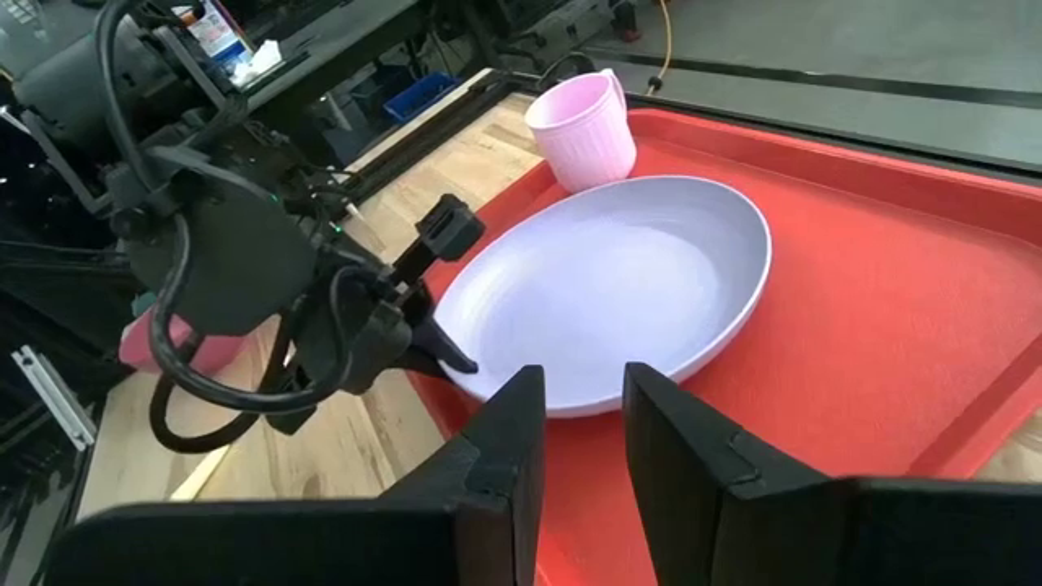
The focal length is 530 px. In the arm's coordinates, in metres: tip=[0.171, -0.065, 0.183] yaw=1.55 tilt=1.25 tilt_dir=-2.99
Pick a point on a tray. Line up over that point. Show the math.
Tray: at (873, 373)
Spot straight below the gripper: below the picture
Offset right in the picture: about 0.097 m
Offset up in the picture: about 0.118 m
Picture right, in the arm's axes = (cos(yaw), sin(yaw)) = (cos(1.55), sin(1.55)) = (0.021, 1.000)
Picture up, in the arm's axes = (-sin(yaw), cos(yaw)) = (-1.000, 0.021)
Move = offset right * picture right + offset up * picture up = 0.097 * (0.021, 1.000) + 0.118 * (-1.000, 0.021) = (-0.116, 0.099) m
New position = tip + move = (0.171, -0.065) + (-0.116, 0.099) = (0.055, 0.034) m
Distance to move = sqrt((-0.116)^2 + 0.099^2) = 0.153 m
Already lined up (within 0.02 m)? 0.153 >= 0.02, so no
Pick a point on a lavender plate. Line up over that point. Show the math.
Lavender plate: at (621, 282)
Spot straight below the gripper: below the picture
Offset right in the picture: about -0.029 m
Offset up in the picture: about 0.246 m
Picture right, in the arm's axes = (cos(yaw), sin(yaw)) = (cos(1.55), sin(1.55)) = (0.021, 1.000)
Picture up, in the arm's axes = (-sin(yaw), cos(yaw)) = (-1.000, 0.021)
Move = offset right * picture right + offset up * picture up = -0.029 * (0.021, 1.000) + 0.246 * (-1.000, 0.021) = (-0.247, -0.024) m
New position = tip + move = (0.171, -0.065) + (-0.247, -0.024) = (-0.076, -0.089) m
Distance to move = sqrt((-0.247)^2 + (-0.024)^2) = 0.248 m
Already lined up (within 0.02 m)? 0.248 >= 0.02, so no
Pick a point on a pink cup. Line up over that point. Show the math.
Pink cup: at (577, 122)
Spot straight below the gripper: below the picture
Offset right in the picture: about -0.023 m
Offset up in the picture: about 0.367 m
Picture right, in the arm's axes = (cos(yaw), sin(yaw)) = (cos(1.55), sin(1.55)) = (0.021, 1.000)
Picture up, in the arm's axes = (-sin(yaw), cos(yaw)) = (-1.000, 0.021)
Move = offset right * picture right + offset up * picture up = -0.023 * (0.021, 1.000) + 0.367 * (-1.000, 0.021) = (-0.367, -0.015) m
New position = tip + move = (0.171, -0.065) + (-0.367, -0.015) = (-0.196, -0.080) m
Distance to move = sqrt((-0.367)^2 + (-0.015)^2) = 0.367 m
Already lined up (within 0.02 m)? 0.367 >= 0.02, so no
